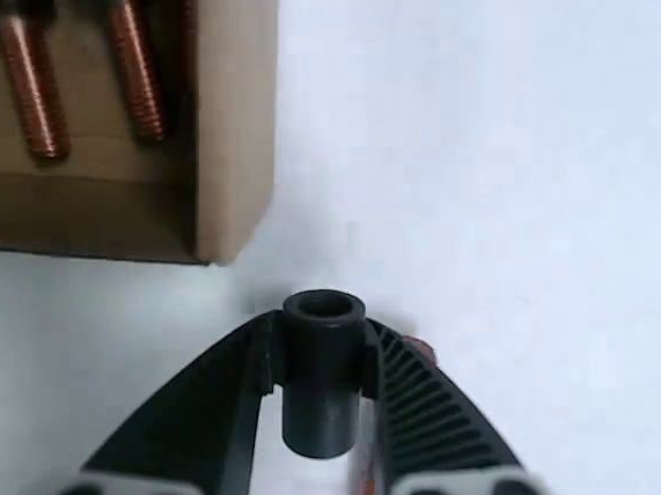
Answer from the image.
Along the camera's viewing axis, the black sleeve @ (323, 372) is 12 cm out.
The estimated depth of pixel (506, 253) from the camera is 14 cm.
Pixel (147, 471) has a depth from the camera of 8 cm.
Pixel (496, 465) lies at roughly 8 cm from the camera.
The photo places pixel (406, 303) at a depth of 14 cm.
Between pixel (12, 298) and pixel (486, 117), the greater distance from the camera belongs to pixel (12, 298).
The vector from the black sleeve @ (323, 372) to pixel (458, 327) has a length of 5 cm.
